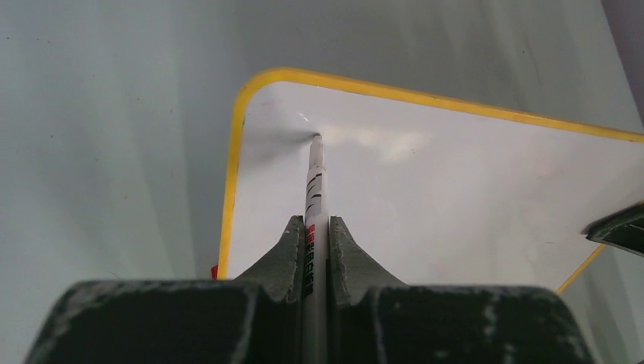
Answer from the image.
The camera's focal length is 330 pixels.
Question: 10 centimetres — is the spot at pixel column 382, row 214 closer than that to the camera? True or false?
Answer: false

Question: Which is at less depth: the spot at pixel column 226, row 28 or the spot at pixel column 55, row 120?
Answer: The spot at pixel column 55, row 120 is in front.

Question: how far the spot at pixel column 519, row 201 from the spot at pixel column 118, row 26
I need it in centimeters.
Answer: Looks like 42.2 centimetres.

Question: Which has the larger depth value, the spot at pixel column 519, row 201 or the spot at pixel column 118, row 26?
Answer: My answer is the spot at pixel column 118, row 26.

